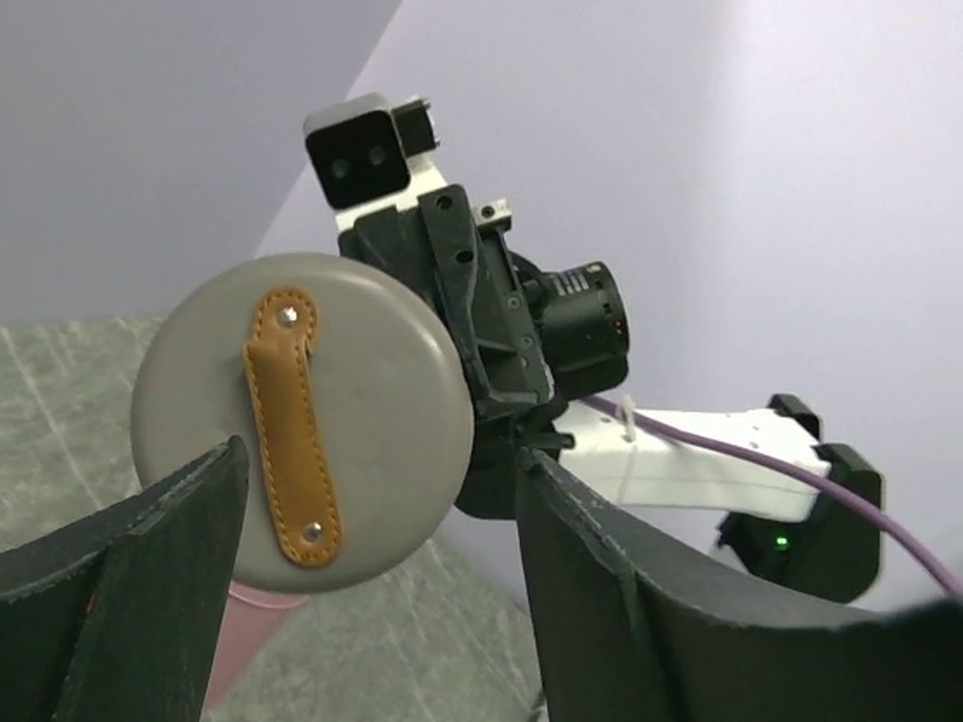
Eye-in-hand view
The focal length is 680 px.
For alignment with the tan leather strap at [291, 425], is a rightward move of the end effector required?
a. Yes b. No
b
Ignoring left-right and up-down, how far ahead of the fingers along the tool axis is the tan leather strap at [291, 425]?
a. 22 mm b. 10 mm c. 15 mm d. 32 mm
d
